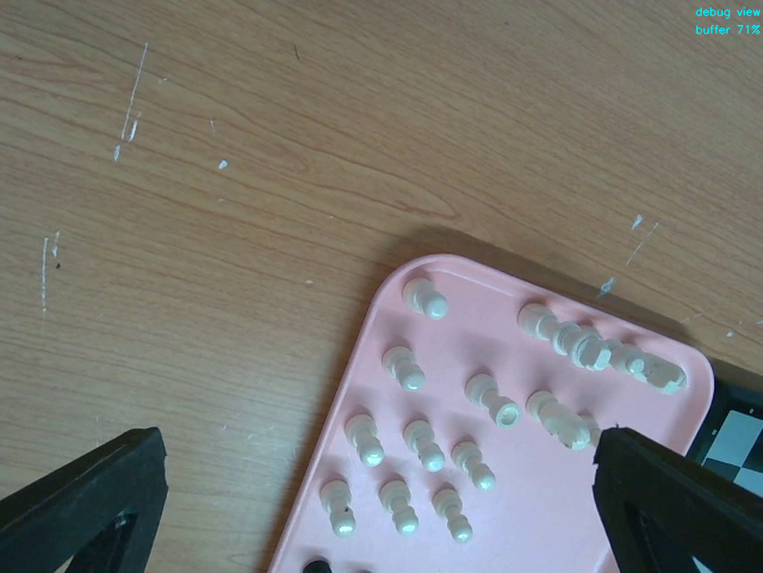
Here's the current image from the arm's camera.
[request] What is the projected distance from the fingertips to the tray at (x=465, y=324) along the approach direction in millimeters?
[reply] about 135 mm
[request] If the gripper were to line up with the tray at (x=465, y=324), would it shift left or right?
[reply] right
